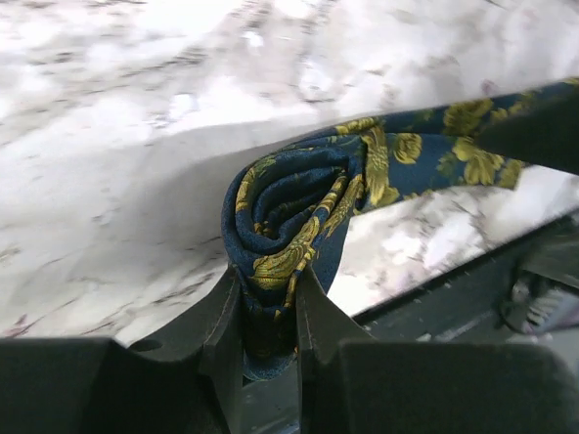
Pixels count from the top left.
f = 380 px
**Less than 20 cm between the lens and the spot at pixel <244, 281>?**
yes

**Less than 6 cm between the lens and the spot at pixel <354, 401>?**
yes

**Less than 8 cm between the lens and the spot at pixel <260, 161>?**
no

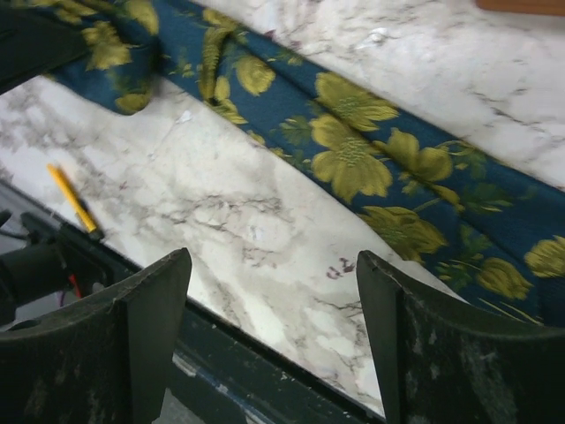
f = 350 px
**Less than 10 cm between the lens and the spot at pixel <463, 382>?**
yes

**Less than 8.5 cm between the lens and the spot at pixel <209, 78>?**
no

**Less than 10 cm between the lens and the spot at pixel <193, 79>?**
no

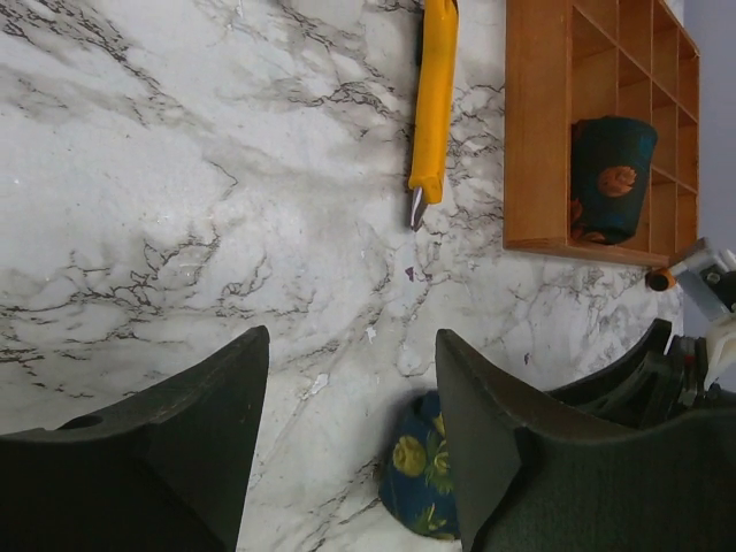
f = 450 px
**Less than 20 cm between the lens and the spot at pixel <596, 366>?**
no

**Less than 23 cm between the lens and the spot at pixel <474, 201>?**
no

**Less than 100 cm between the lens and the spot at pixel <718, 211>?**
yes

